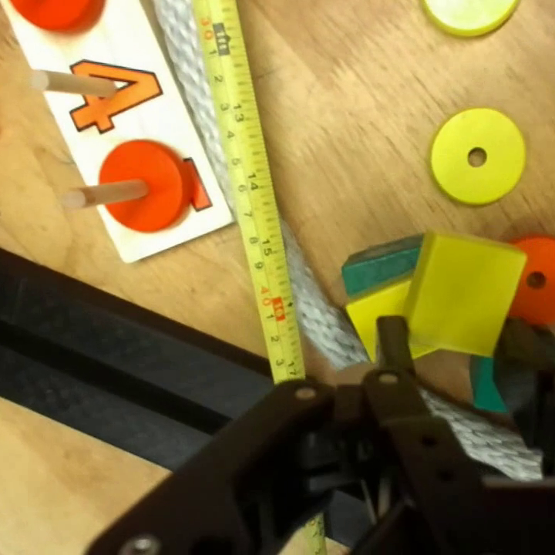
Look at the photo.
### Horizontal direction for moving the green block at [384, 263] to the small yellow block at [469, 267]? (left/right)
right

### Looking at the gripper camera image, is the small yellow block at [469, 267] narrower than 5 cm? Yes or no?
yes

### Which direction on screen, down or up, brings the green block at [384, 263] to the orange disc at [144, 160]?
up

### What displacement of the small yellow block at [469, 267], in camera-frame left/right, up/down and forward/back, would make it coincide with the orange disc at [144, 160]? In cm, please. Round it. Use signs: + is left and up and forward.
12, 4, 6

